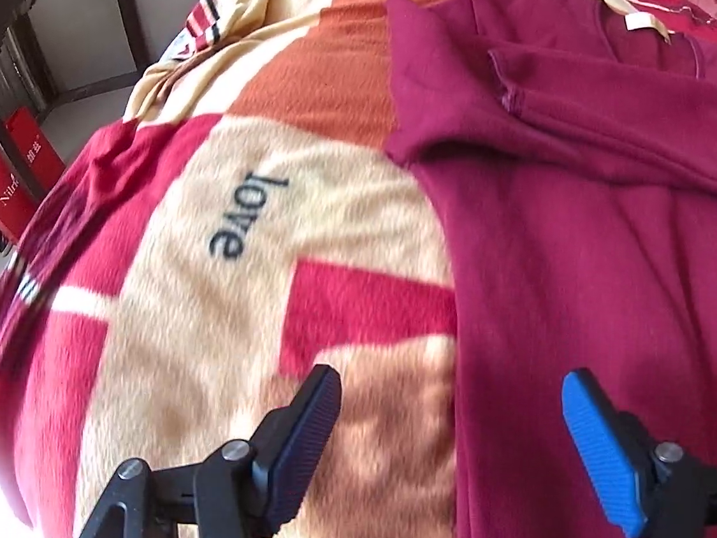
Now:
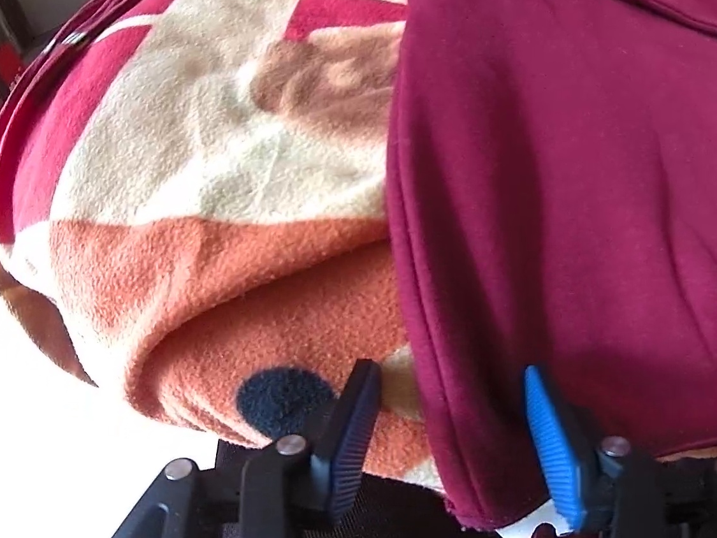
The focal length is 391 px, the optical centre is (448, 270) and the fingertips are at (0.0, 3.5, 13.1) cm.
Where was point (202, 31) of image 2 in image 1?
[171, 345]
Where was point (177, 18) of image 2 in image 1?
[136, 314]
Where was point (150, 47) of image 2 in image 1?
[113, 368]
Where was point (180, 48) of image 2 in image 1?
[150, 376]
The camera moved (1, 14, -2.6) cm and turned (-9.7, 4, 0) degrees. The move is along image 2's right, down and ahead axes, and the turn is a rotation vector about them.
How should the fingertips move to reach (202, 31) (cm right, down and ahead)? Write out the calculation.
Same point in image 1: (171, 345)
Lens distortion: too large to triangulate
Depth ≈ 15.2 cm
Right of the camera ≈ -13.4 cm
Down from the camera ≈ -13.0 cm
From the fingertips = (right, down, depth) − fingertips = (-13.4, -13.0, 15.2) − (0.0, 3.5, 13.1) = (-13.4, -16.5, 2.1) cm
Between the fingers? no
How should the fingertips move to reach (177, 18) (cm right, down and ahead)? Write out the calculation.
Same point in image 1: (136, 314)
Lens distortion: too large to triangulate
Depth ≈ 14.7 cm
Right of the camera ≈ -15.4 cm
Down from the camera ≈ -14.3 cm
From the fingertips = (right, down, depth) − fingertips = (-15.4, -14.3, 14.7) − (0.0, 3.5, 13.1) = (-15.4, -17.8, 1.6) cm
Between the fingers? no
